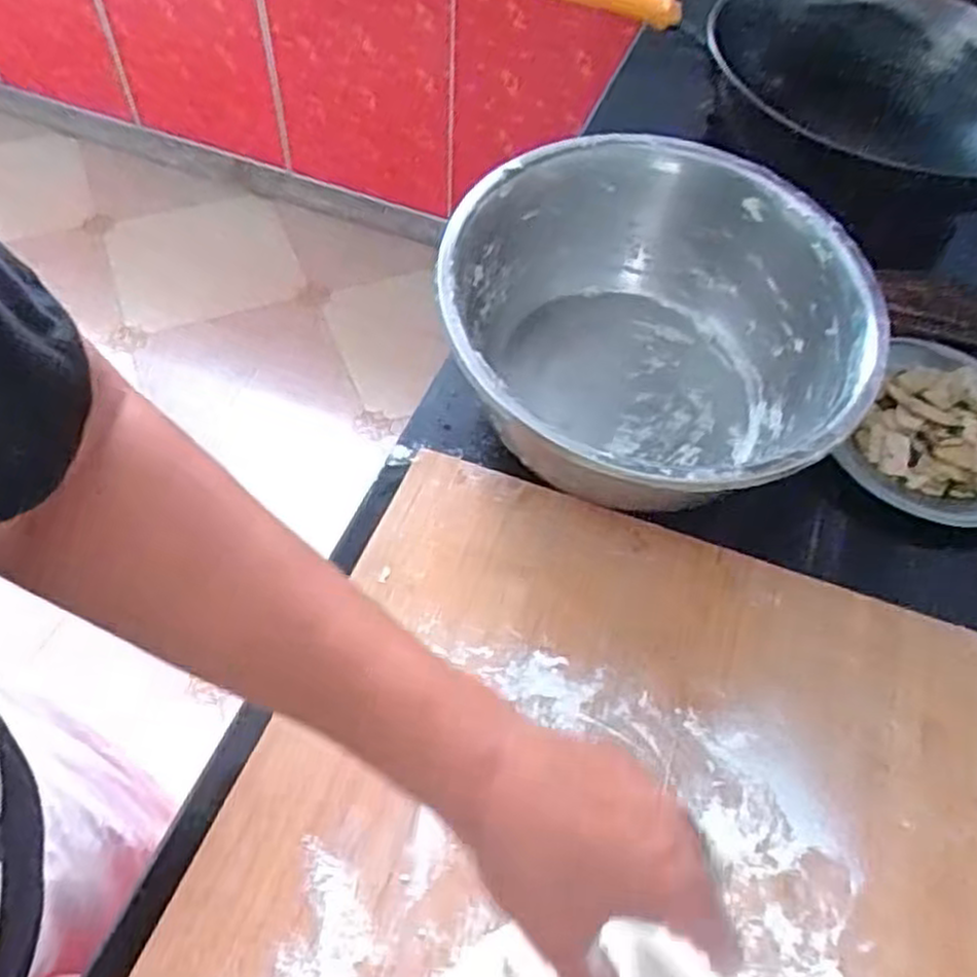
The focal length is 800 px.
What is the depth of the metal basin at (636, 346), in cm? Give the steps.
Endpoints: (439, 314), (888, 314)
Physical size: about 37.0 cm
Size in pixels = 888 - 439 = 449 px
Depth = focal length * physical size / size in pixels = 800 * 37.0 / 449 = 65.9 cm
